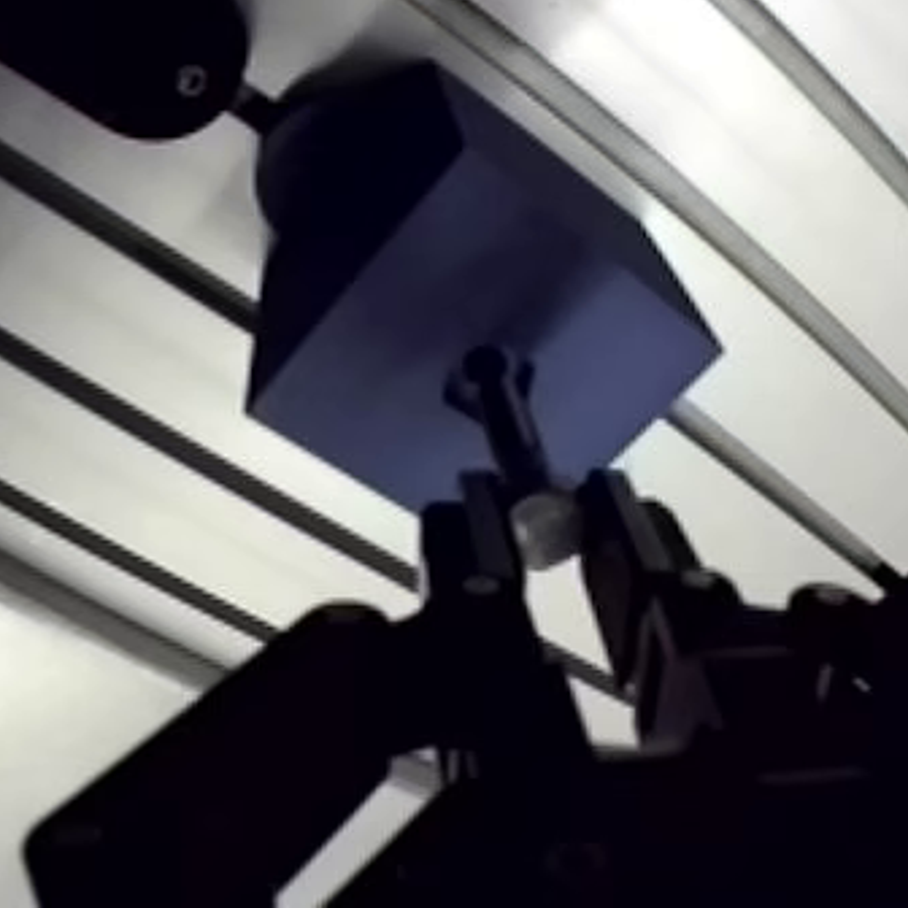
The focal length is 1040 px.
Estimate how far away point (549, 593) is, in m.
0.349
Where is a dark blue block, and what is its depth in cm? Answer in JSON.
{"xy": [449, 249], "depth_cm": 20.0}
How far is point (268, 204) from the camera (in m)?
0.257
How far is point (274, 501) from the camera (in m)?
0.329
